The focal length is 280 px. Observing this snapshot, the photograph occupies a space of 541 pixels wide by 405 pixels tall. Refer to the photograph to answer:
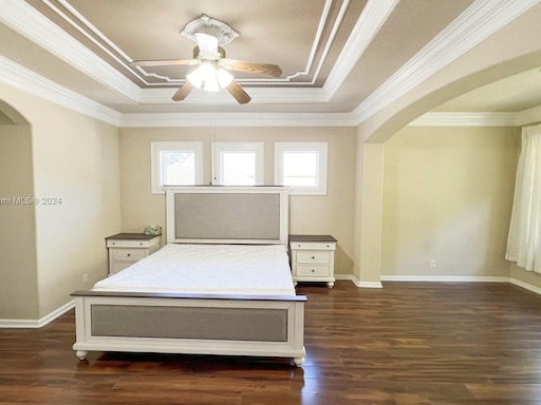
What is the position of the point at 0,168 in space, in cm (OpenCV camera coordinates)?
(-284, -36, 285)

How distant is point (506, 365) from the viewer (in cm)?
248

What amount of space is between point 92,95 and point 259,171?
2.46m

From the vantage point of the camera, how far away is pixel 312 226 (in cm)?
458

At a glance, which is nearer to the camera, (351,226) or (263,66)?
(263,66)

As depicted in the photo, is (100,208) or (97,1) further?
(100,208)

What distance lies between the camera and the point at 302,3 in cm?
194

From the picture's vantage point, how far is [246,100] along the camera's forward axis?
2721 mm

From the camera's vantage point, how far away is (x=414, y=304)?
145 inches

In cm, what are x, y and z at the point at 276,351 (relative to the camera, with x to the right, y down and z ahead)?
(5, 126, 235)

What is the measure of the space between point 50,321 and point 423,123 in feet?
18.6

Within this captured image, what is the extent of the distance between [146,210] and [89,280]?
1313 mm

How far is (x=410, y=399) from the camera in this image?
2.08 metres

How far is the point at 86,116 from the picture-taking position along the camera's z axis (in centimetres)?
370

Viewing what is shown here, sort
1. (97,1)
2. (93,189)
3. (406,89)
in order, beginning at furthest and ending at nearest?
(93,189)
(406,89)
(97,1)

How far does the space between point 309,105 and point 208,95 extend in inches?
55.6

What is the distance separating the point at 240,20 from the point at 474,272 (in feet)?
16.2

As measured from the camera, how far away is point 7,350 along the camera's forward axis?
2546 millimetres

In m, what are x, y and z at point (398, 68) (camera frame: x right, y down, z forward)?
(1.20, -1.27, 2.63)

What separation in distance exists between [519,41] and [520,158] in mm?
3607

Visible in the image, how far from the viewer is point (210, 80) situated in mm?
2275

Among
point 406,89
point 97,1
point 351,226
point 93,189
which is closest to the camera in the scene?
point 97,1

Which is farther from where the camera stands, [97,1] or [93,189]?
[93,189]
